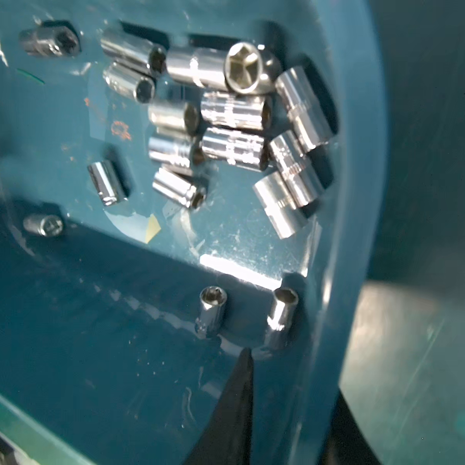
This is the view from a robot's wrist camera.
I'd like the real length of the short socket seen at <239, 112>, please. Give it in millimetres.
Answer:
It's 30 millimetres long.
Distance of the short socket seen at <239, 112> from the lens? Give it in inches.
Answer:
Roughly 4.1 inches.
